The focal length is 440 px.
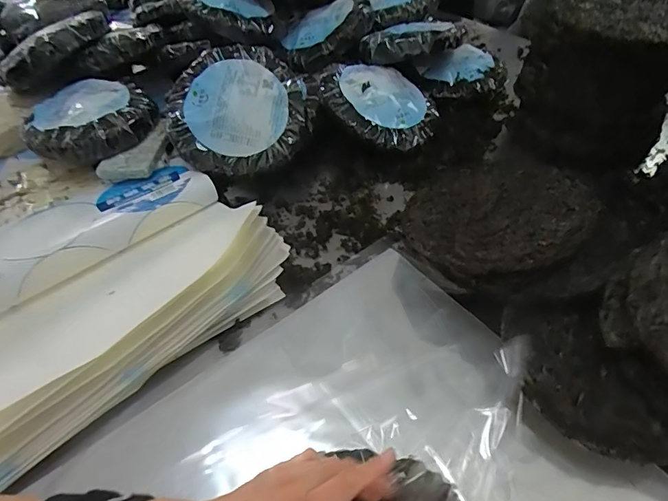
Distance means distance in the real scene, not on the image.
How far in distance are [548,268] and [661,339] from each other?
10.7 centimetres

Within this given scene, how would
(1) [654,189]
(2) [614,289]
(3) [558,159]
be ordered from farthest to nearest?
1. (3) [558,159]
2. (1) [654,189]
3. (2) [614,289]

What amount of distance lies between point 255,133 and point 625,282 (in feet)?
1.63

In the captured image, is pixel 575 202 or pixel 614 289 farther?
pixel 575 202

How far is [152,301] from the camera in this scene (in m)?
0.55

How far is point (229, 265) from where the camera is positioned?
1.643 feet

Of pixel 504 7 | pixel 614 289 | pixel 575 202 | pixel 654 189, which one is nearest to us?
pixel 614 289

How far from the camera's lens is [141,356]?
467mm

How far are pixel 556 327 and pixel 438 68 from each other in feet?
1.81

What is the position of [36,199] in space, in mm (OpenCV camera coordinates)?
(-445, -76, 661)

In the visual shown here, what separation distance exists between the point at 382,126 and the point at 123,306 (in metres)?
0.45

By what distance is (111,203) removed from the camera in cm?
61.7

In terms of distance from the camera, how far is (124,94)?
2.316 feet

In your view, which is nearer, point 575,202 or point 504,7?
point 575,202

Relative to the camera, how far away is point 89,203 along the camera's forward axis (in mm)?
628

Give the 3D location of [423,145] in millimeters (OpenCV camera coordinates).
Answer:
(144, -168, 710)

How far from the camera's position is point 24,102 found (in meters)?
0.73

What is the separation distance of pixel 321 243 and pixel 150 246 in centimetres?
23.1

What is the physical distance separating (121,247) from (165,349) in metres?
0.18

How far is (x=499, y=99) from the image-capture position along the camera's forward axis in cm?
79.6

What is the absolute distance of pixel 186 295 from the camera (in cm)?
48.4

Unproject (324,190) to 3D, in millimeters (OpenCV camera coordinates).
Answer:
(-16, -93, 693)

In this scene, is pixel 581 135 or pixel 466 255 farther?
pixel 581 135
